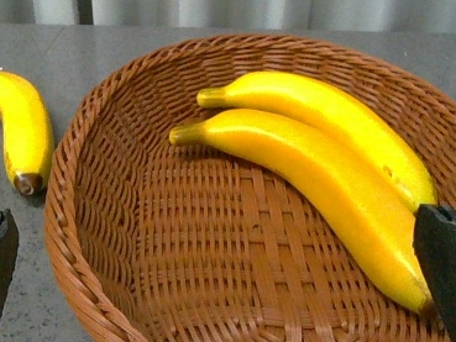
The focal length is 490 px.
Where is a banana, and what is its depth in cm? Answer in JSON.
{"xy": [315, 103], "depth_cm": 36.7}
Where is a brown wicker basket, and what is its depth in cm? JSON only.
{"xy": [205, 277], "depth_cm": 27.4}
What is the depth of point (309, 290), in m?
0.266
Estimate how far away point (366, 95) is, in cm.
38.5
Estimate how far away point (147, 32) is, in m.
0.620
